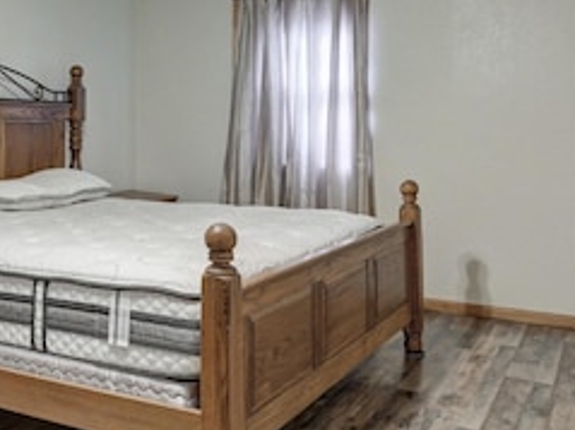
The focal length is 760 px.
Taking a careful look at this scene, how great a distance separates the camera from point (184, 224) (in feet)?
11.8

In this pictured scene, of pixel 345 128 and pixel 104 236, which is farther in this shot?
pixel 345 128

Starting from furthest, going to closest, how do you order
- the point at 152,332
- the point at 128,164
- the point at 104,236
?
the point at 128,164 > the point at 104,236 > the point at 152,332

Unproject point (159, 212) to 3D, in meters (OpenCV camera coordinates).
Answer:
(-0.69, -0.02, 4.04)

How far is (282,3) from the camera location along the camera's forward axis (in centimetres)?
517

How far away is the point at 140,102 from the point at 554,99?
297 cm

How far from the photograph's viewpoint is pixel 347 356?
326 centimetres

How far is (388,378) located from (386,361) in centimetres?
27

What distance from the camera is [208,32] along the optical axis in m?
5.51

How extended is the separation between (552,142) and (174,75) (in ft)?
8.76

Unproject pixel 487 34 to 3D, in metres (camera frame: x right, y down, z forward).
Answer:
(1.21, -1.13, 4.78)

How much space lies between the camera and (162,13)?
5.67 m

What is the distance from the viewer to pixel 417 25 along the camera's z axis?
194 inches

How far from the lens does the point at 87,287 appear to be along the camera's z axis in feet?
8.37

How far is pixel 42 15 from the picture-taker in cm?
477

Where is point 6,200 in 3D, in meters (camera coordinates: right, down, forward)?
(-1.52, -0.08, 3.93)

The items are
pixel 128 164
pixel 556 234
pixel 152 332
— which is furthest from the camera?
pixel 128 164

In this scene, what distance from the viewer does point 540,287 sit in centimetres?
483

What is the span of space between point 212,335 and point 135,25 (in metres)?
4.07

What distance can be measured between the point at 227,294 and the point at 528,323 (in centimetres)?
304

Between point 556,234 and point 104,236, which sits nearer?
point 104,236

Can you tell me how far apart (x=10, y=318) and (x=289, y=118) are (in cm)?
291
